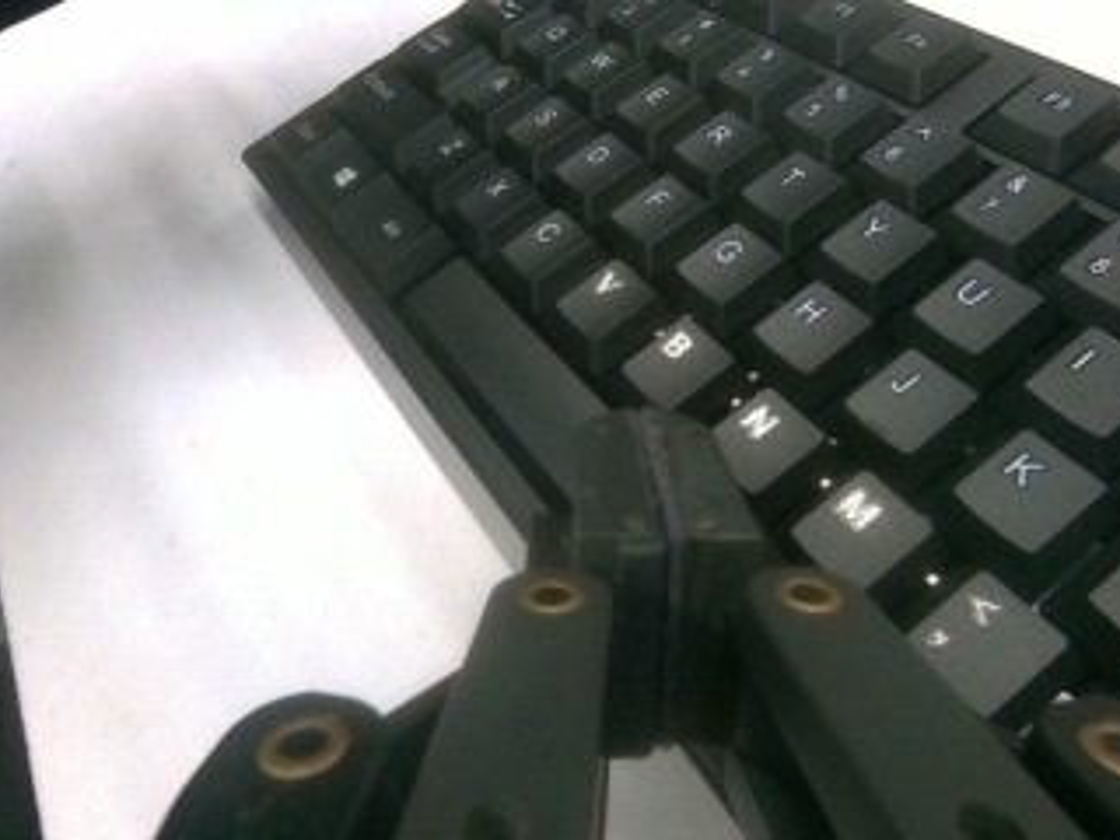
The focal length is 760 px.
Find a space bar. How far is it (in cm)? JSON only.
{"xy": [530, 400], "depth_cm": 12.5}
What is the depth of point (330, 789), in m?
0.052
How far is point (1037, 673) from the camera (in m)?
0.086
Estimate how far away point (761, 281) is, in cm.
12.4
